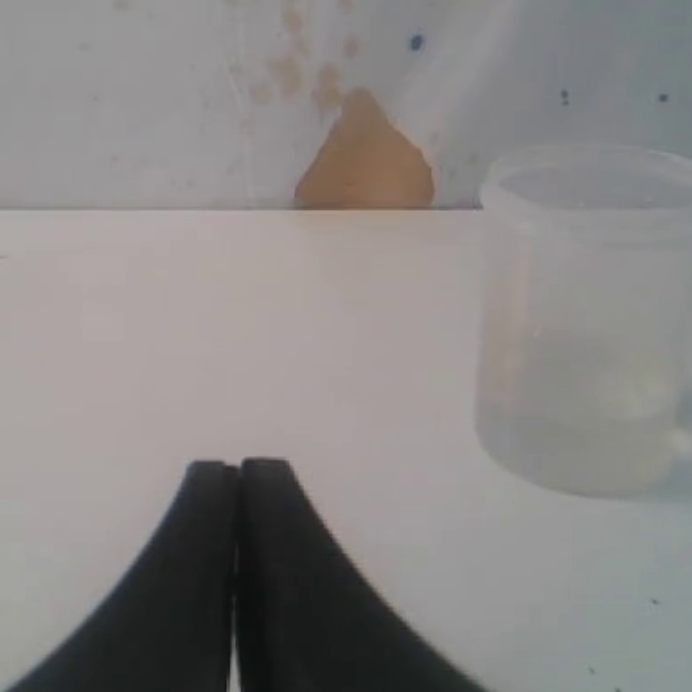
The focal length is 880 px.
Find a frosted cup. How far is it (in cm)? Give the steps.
Pixel: (588, 324)
Edges: (540, 485), (617, 147)
Apparent size = √((617 − 540)² + (485 − 147)²) = 347 px
Real size ≈ 15.8 cm
Distance = focal length × real size / apparent size = 880 × 15.8 / 347 = 40.1 cm
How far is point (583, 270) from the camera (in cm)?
35.6
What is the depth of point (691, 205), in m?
0.362
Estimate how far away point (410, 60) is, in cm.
65.4
